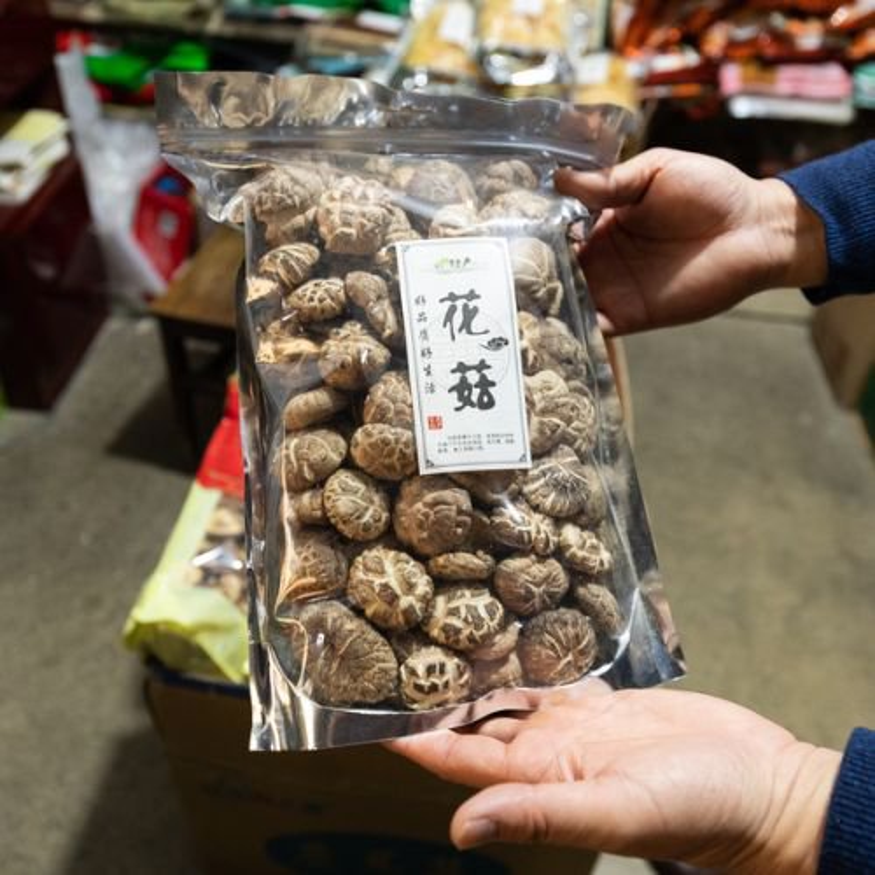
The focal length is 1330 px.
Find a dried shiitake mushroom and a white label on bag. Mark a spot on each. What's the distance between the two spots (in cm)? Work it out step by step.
Dried shiitake mushroom: at (342, 657), depth ≈ 63.3 cm
White label on bag: at (464, 354), depth ≈ 66.4 cm
Gap in the image plane ≈ 15.8 cm
Depth gap = 66.4 − 63.3 = 3.1 cm
Distance = √(gap in the image plane² + depth gap²) = √(15.8² + 3.1²) = 16.1 cm
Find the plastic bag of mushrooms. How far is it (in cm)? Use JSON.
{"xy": [420, 405], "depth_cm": 65.6}
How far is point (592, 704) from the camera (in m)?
0.65
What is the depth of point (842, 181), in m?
0.79
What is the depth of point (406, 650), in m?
0.64
